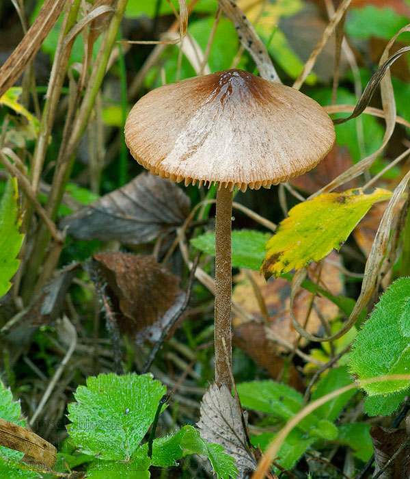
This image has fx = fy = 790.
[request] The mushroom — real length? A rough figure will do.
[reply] 4 centimeters
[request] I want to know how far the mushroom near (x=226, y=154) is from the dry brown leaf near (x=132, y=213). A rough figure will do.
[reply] 6 centimeters
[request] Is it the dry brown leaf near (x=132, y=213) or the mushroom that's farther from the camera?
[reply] the dry brown leaf
